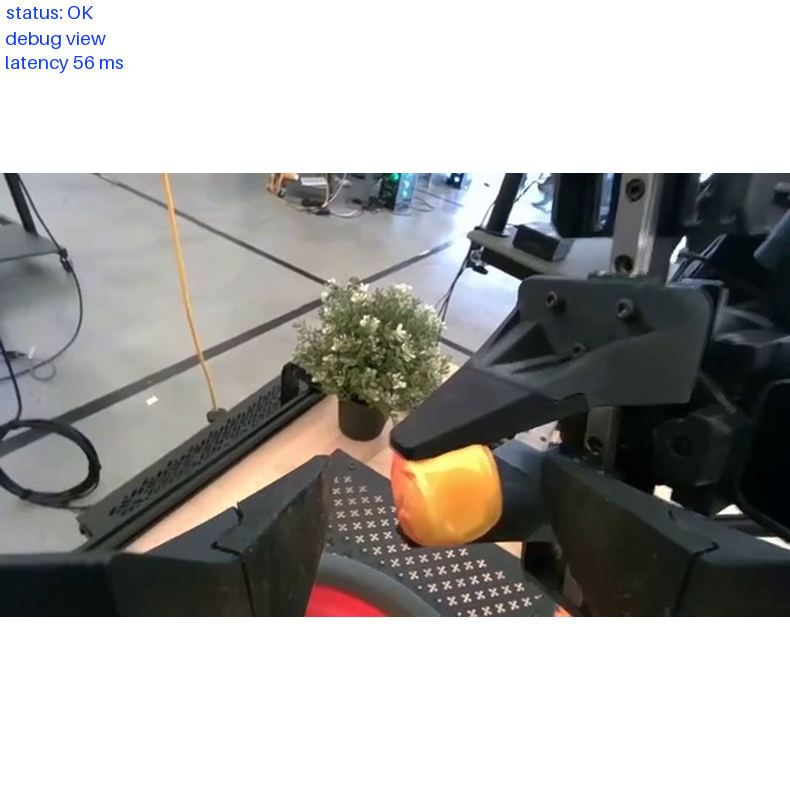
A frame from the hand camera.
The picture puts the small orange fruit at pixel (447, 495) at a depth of 9.3 centimetres.
